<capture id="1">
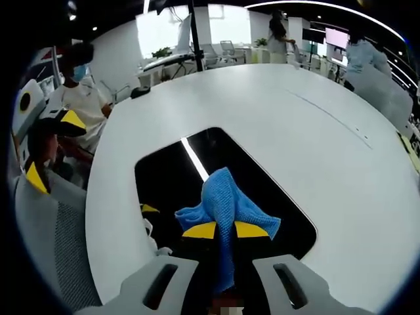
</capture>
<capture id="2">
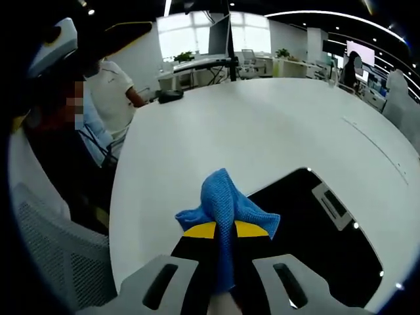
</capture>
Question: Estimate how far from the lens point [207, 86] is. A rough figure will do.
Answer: around 53 cm

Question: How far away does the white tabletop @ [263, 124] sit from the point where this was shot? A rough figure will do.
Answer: around 26 cm

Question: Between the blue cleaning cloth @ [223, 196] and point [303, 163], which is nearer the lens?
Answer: the blue cleaning cloth @ [223, 196]

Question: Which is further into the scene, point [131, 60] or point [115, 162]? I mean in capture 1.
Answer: point [131, 60]

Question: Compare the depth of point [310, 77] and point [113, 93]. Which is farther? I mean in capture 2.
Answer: point [310, 77]

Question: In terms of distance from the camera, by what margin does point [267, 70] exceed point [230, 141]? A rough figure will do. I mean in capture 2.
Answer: around 308 cm

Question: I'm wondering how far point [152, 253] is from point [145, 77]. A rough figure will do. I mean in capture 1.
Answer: around 256 cm

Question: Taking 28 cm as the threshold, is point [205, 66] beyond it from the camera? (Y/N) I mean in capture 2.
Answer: Y

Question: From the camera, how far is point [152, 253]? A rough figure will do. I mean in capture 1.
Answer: around 12 cm

